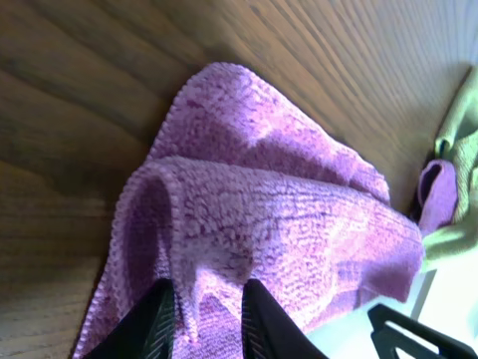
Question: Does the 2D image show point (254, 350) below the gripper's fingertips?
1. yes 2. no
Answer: 1. yes

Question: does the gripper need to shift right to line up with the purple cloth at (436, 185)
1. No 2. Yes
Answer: 2. Yes

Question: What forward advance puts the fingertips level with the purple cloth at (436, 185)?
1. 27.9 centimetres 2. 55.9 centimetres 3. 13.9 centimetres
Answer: 1. 27.9 centimetres

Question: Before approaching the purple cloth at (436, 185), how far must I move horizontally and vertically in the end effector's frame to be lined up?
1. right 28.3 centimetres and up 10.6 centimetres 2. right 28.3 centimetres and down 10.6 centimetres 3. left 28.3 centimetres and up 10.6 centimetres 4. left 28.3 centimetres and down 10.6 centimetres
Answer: 2. right 28.3 centimetres and down 10.6 centimetres

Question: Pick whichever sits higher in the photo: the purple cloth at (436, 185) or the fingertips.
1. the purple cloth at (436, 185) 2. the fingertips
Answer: 1. the purple cloth at (436, 185)

